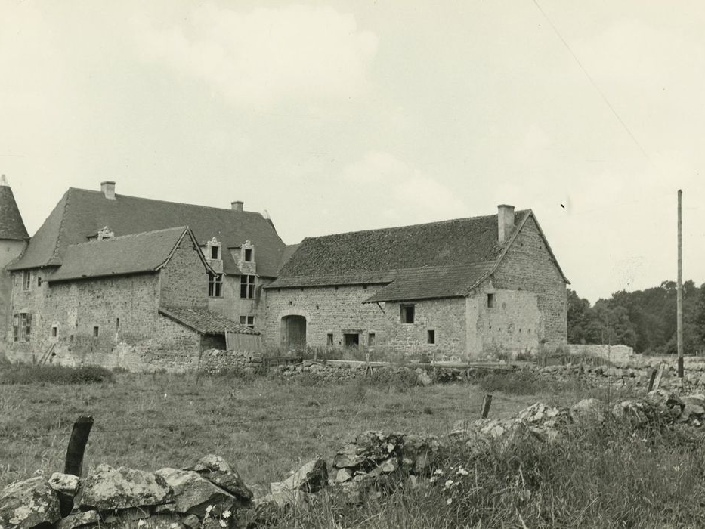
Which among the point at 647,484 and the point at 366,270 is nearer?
the point at 647,484

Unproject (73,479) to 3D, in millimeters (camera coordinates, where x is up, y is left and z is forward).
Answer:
(-1653, 2143, 5557)

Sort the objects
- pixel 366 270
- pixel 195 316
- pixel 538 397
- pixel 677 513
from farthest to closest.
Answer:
pixel 366 270
pixel 195 316
pixel 538 397
pixel 677 513

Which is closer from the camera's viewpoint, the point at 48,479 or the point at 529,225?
the point at 48,479

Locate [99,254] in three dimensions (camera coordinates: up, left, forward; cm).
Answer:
(50, 1248, 3566)

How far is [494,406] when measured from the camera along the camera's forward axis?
17.3 m

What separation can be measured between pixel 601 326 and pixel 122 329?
168 ft

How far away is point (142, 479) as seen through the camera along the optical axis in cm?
565

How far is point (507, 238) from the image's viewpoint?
35.2 metres

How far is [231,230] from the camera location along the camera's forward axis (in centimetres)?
4437

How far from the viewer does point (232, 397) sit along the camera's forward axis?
18107mm

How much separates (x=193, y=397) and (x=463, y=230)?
21.9 metres

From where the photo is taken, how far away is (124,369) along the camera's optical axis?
31.7m

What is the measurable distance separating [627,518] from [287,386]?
53.3ft

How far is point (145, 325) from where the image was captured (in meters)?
32.1

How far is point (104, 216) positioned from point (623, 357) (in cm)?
2776

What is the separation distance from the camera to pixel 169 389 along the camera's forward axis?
803 inches

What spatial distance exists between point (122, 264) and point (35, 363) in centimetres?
627

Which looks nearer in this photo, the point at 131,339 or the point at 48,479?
the point at 48,479

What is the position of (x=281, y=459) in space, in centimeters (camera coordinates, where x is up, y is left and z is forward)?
(-277, 101, 1030)

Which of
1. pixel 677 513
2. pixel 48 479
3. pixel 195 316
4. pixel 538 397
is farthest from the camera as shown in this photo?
pixel 195 316

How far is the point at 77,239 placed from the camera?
38.7 meters

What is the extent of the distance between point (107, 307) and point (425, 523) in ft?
100
